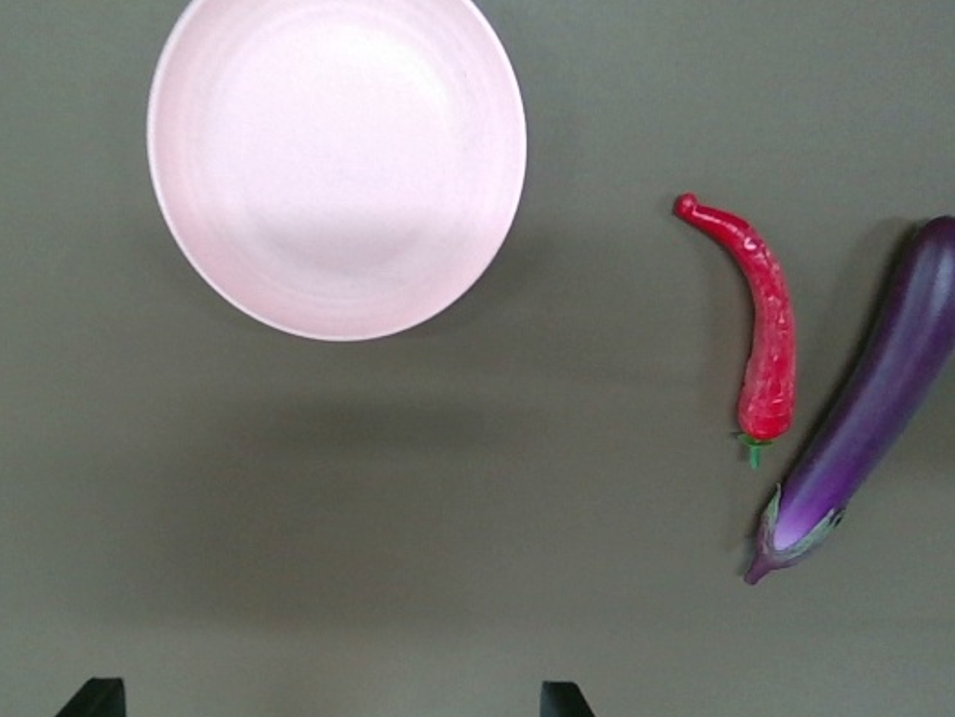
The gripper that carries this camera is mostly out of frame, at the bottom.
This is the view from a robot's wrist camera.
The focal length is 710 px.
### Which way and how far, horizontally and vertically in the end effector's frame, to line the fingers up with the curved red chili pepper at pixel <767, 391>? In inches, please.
Move the gripper 9.5 inches to the right and 2.5 inches up.

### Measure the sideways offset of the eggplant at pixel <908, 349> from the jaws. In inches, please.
From here, 12.2 inches to the right.

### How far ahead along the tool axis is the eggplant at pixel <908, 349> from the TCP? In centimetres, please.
Around 23.9 centimetres forward.

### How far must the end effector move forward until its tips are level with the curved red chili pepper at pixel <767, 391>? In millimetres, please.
Something like 260 millimetres.

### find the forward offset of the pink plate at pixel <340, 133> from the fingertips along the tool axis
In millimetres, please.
233 millimetres forward.

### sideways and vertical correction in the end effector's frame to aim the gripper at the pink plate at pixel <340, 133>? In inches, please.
In gripper coordinates, pointing the fingers straight at the pink plate at pixel <340, 133> calls for a shift of 0.4 inches to the left and 8.0 inches up.

